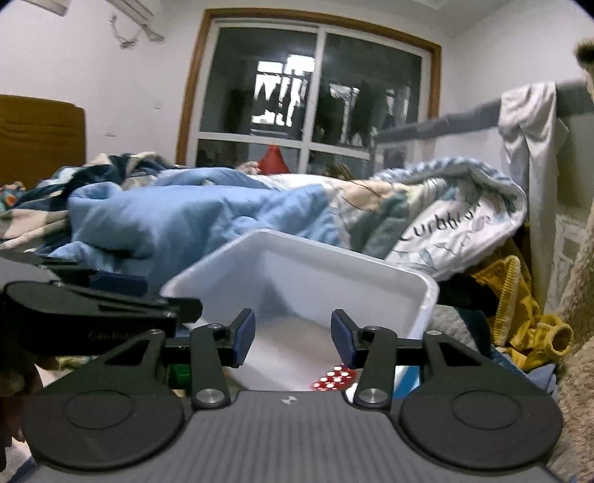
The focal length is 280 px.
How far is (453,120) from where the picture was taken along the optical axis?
2.124 ft

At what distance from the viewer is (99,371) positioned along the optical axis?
0.055 meters

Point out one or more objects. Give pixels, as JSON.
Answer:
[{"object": "red studded brick", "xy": [334, 379]}]

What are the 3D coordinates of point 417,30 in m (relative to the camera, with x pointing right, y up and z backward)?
(1.152, 2.024, -1.773)

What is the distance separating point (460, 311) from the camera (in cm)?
27.8

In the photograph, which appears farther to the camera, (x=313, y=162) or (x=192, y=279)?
(x=313, y=162)

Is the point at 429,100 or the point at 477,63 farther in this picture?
the point at 429,100

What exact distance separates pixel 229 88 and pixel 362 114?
1266mm

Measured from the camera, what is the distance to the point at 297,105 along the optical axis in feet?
7.490

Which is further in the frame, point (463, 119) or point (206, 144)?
point (206, 144)

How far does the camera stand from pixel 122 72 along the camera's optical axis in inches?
67.41

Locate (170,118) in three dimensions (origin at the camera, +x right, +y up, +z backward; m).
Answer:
(-1.083, 1.154, -2.080)

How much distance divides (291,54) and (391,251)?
2449mm

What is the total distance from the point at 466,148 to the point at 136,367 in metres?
0.810

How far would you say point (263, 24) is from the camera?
6.373 ft

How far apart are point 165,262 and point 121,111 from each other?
2307 millimetres

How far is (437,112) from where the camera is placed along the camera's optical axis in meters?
2.059

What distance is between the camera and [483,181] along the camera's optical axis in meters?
0.390
